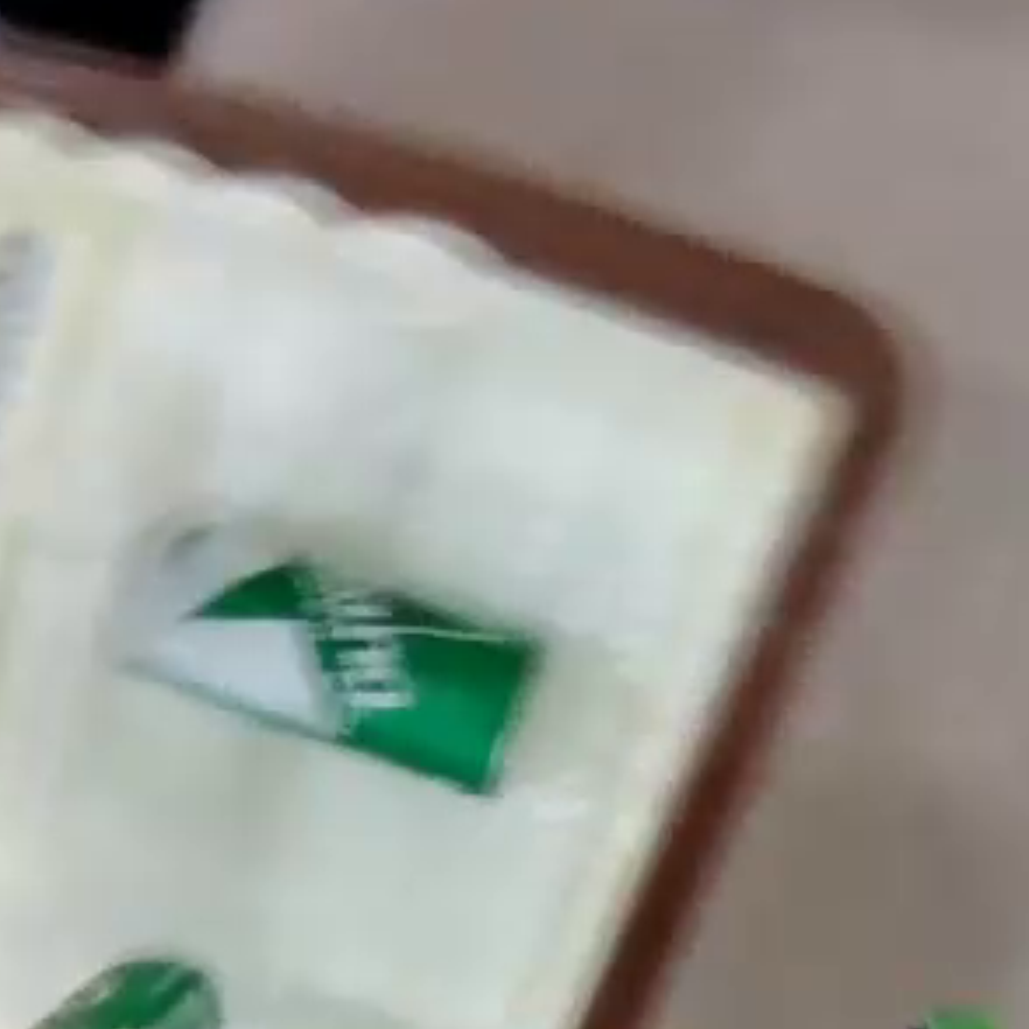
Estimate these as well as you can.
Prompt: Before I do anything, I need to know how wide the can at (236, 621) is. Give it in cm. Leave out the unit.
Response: 4.8

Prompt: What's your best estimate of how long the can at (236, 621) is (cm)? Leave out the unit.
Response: 12.3

